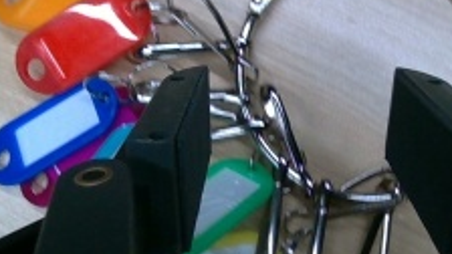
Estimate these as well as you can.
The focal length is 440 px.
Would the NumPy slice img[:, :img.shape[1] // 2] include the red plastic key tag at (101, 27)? yes
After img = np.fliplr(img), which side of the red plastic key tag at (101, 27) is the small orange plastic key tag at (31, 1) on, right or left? right
